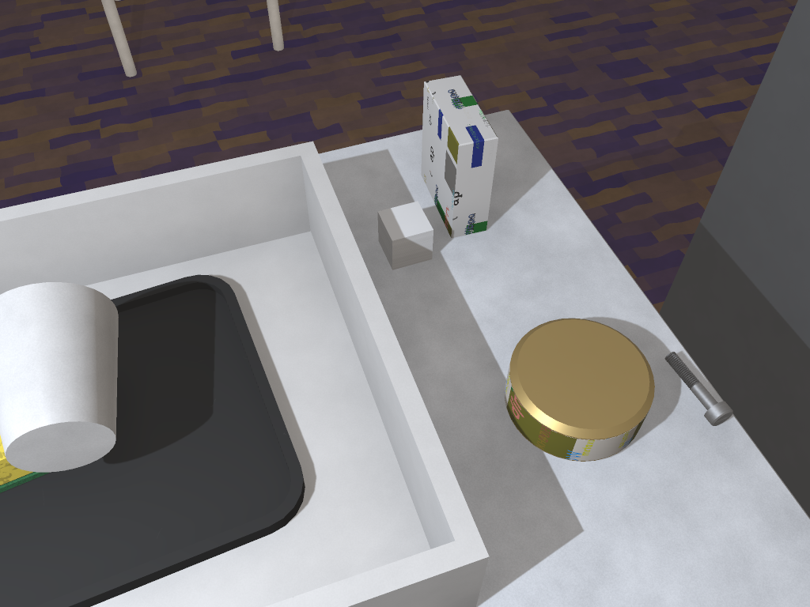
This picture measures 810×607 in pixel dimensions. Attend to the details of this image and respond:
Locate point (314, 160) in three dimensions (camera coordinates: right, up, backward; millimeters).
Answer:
(-60, 95, -495)

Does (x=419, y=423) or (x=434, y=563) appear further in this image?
(x=419, y=423)

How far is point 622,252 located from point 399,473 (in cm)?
119.8

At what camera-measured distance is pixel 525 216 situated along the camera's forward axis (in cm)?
56.9

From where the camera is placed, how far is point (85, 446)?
38.0 cm

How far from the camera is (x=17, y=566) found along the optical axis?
1.299ft

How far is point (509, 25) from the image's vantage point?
2.048 metres

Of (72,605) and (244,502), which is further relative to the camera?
(244,502)

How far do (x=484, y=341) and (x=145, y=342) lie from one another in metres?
0.222

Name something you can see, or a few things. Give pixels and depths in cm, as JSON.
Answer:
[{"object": "block", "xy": [405, 235], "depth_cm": 51.4}, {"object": "box", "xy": [457, 155], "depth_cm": 49.2}]

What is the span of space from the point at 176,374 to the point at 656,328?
1.036 feet

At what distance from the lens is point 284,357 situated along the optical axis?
484 millimetres

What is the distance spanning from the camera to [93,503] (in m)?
0.418

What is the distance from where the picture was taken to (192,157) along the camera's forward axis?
170.0 centimetres

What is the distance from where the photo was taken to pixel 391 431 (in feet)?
1.417

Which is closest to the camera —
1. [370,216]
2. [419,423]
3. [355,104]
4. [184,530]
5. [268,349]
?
[419,423]

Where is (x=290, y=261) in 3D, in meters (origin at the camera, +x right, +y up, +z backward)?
(-0.082, 0.030, -0.535)

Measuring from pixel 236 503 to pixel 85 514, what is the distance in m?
0.083
